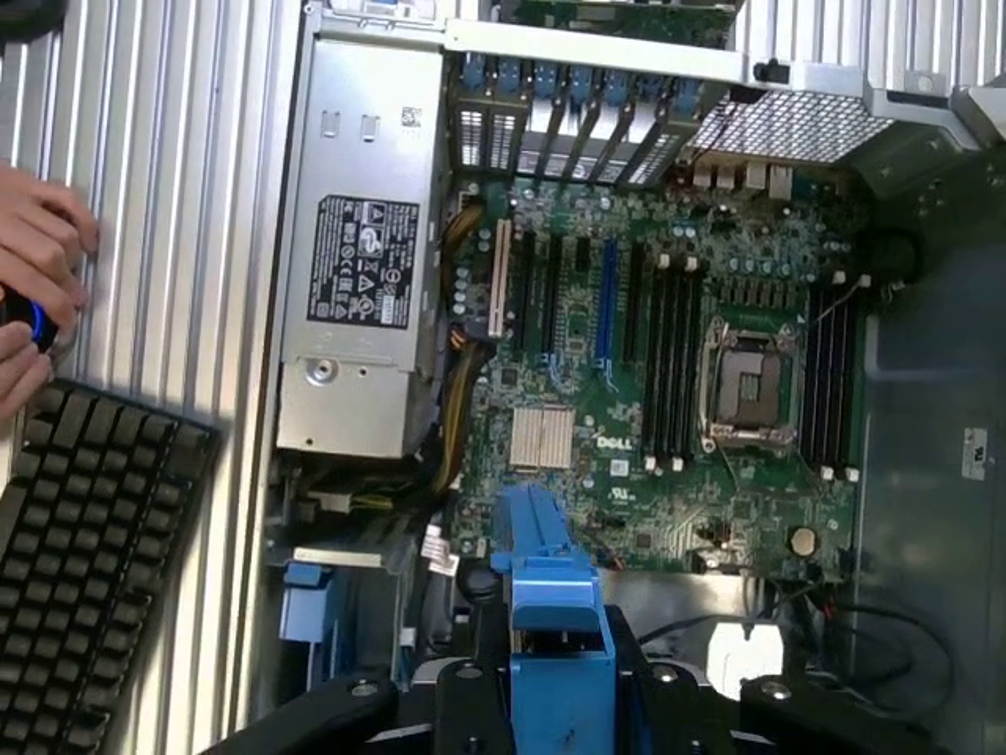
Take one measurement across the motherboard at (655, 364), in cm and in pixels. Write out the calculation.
Real size ≈ 28.7 cm
Endpoints: (647, 567), (663, 189)
Size in pixels = √((663 - 647)² + (567 - 189)²) = 378 px
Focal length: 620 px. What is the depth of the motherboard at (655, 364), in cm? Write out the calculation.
Distance from the camera = focal length · real size / size in pixels = 620 · 28.7 / 378 = 47.1 cm
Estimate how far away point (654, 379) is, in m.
0.465
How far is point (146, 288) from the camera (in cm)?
47.3
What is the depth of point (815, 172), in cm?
45.4
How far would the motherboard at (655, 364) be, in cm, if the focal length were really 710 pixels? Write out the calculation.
Distance from the camera = focal length · real size / size in pixels = 710 · 28.7 / 378 = 53.9 cm
